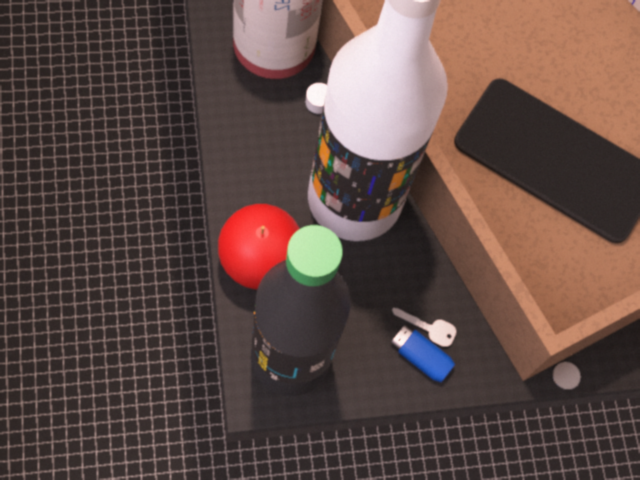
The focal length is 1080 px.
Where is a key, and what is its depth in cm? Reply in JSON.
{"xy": [434, 330], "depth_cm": 82.4}
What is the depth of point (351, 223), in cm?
81.6
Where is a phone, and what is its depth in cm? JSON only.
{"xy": [554, 159], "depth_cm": 87.6}
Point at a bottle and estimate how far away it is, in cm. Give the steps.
Pixel: (300, 314)
Endpoints: (255, 305), (348, 315)
Apparent size = sqrt((348 - 255)**2 + (315 - 305)**2) = 94 px
Physical size ~ 5.9 cm
Depth = focal length * physical size / apparent size = 1080 * 5.9 / 94 = 67.8 cm
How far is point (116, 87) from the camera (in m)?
1.753
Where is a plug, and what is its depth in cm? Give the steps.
Pixel: (423, 354)
Endpoints: (398, 334), (447, 372)
Apparent size = sqrt((447 - 398)**2 + (372 - 334)**2) = 62 px
Physical size ~ 4.6 cm
Depth = focal length * physical size / apparent size = 1080 * 4.6 / 62 = 80.1 cm
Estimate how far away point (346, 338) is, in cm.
82.0
